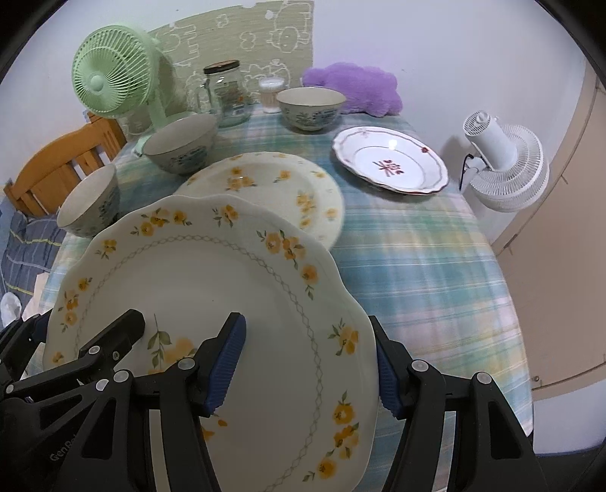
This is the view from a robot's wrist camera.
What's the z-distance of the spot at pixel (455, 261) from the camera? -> Around 0.233 m
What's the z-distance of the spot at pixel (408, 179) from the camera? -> Around 0.303 m
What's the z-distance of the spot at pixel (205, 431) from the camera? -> Around 0.093 m
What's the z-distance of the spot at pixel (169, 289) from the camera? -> Around 0.130 m
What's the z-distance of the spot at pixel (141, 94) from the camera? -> Around 0.261 m
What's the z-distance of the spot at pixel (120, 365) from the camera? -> Around 0.104 m
